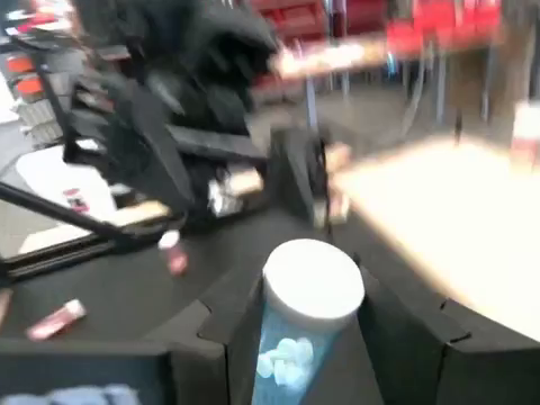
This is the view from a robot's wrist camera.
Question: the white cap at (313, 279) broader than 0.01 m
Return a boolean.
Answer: True

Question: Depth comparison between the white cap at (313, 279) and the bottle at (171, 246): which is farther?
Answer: bottle

